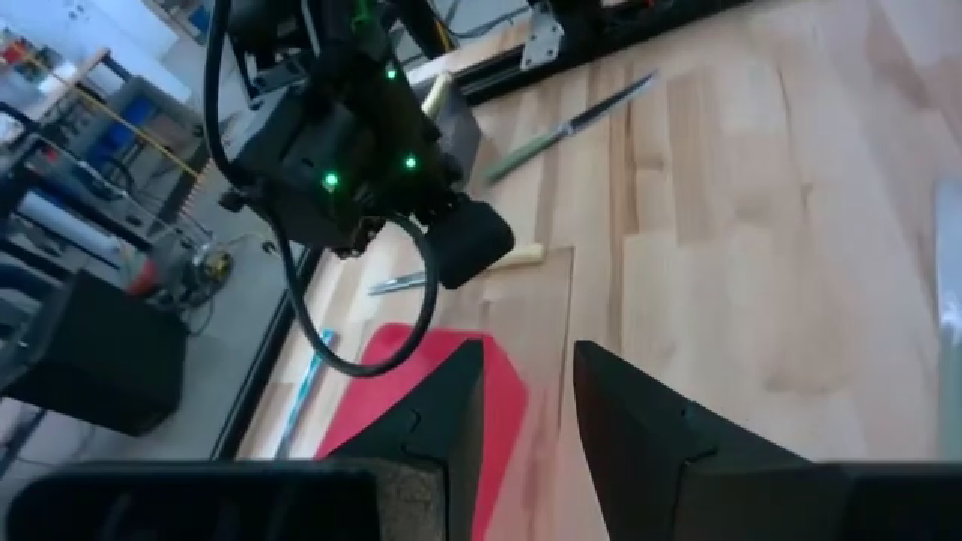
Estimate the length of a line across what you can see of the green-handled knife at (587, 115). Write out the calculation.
True span ≈ 21.1 cm
Opposite edges: (484, 178), (655, 74)
Span in pixels = √((655 - 484)² + (178 - 74)²) = 200 px
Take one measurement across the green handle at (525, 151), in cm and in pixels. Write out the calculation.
True span ≈ 10.4 cm
Opposite edges: (485, 179), (564, 126)
Span in pixels = √((564 - 485)² + (179 - 126)²) = 95 px
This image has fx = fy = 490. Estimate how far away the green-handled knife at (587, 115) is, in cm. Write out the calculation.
Depth = focal length · true span / span in pixels = 490 · 21.1 / 200 = 51.7 cm
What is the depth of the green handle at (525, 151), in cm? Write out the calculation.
Depth = focal length · true span / span in pixels = 490 · 10.4 / 95 = 53.6 cm
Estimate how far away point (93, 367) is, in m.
2.039
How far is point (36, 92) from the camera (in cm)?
340.4
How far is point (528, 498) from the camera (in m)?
0.328
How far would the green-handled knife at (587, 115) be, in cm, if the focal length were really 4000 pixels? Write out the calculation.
Depth = focal length · true span / span in pixels = 4000 · 21.1 / 200 = 422.0 cm
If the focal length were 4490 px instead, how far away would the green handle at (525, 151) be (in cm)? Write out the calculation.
Depth = focal length · true span / span in pixels = 4490 · 10.4 / 95 = 491.5 cm
